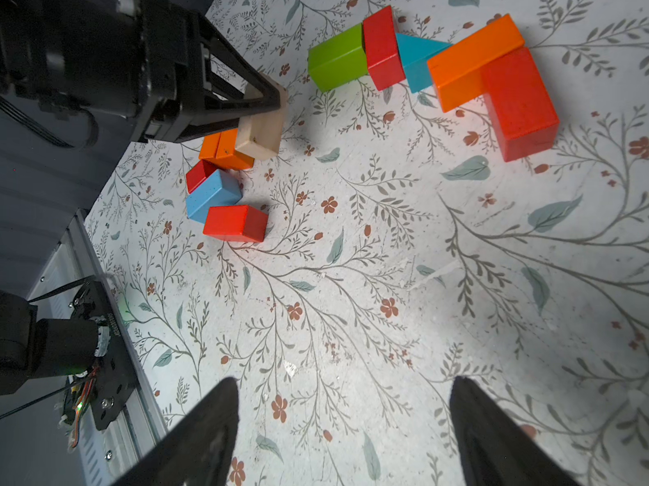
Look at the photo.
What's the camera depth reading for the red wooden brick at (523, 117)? Maybe 17.3 centimetres.
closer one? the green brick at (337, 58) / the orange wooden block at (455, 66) The orange wooden block, by the look of it.
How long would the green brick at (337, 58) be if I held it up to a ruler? I make the green brick at (337, 58) about 5.7 centimetres.
